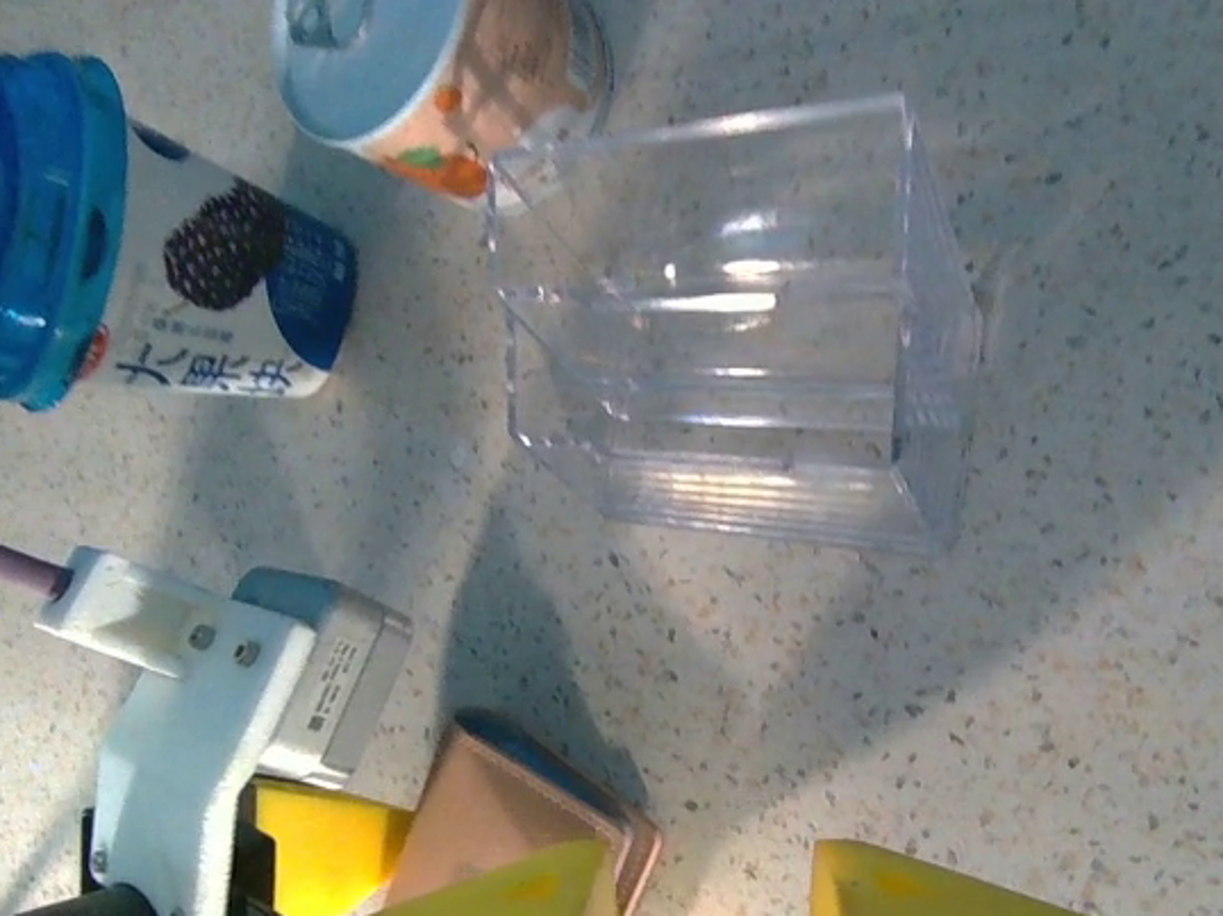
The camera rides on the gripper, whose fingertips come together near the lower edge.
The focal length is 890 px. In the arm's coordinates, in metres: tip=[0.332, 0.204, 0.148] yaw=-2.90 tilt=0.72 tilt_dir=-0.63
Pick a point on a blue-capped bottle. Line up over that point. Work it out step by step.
Blue-capped bottle: at (126, 248)
Spot straight below the gripper: (989, 733)
Gap right in the picture: about -0.211 m
Gap up in the picture: about 0.131 m
Picture right, in the arm's axes = (cos(yaw), sin(yaw)) = (cos(-2.90), sin(-2.90)) = (-0.971, -0.239)
Picture up, in the arm's axes = (-sin(yaw), cos(yaw)) = (0.239, -0.971)
Move = gap right * picture right + gap up * picture up = -0.211 * (-0.971, -0.239) + 0.131 * (0.239, -0.971) = (0.236, -0.077) m
Goal = tip + move = (0.332, 0.204) + (0.236, -0.077) = (0.568, 0.127) m
Distance to move = sqrt(0.236^2 + (-0.077)^2) = 0.248 m
Lined up already (within 0.02 m)? 0.248 >= 0.02, so no
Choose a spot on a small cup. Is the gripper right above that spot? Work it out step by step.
Small cup: at (435, 67)
Spot straight below the gripper: (989, 733)
Gap right in the picture: about -0.115 m
Gap up in the picture: about 0.165 m
Picture right, in the arm's axes = (cos(yaw), sin(yaw)) = (cos(-2.90), sin(-2.90)) = (-0.971, -0.239)
Picture up, in the arm's axes = (-sin(yaw), cos(yaw)) = (0.239, -0.971)
Move = gap right * picture right + gap up * picture up = -0.115 * (-0.971, -0.239) + 0.165 * (0.239, -0.971) = (0.151, -0.133) m
Goal = tip + move = (0.332, 0.204) + (0.151, -0.133) = (0.483, 0.071) m
Distance to move = sqrt(0.151^2 + (-0.133)^2) = 0.201 m
Lined up (within 0.02 m)? 0.201 >= 0.02, so no
